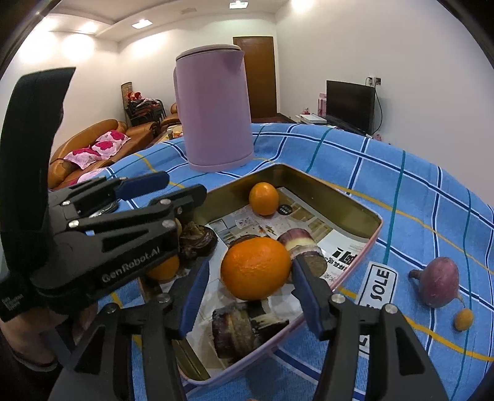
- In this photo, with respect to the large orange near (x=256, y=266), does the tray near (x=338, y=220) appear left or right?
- Right.
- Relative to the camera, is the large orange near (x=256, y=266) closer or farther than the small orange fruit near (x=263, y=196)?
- Closer.
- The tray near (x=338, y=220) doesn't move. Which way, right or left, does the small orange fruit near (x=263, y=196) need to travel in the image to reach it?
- Right.
